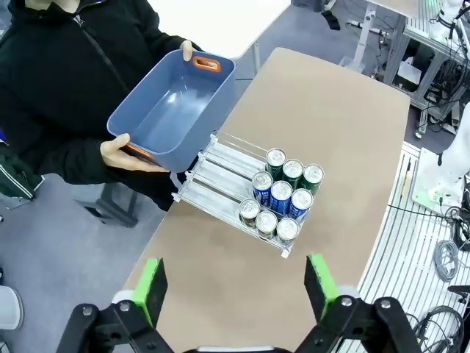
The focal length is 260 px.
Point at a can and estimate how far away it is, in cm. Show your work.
Position in the image: (281, 190)
Opposite edges: (271, 195), (290, 199)
Size in the image = √((290 − 271)² + (199 − 195)²) = 19 px
Real size ≈ 4.6 cm
Depth = focal length × real size ÷ size in the image = 260 × 4.6 ÷ 19 = 62.9 cm
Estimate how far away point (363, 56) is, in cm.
214.7
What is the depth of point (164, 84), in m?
0.635
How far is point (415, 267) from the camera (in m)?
0.739
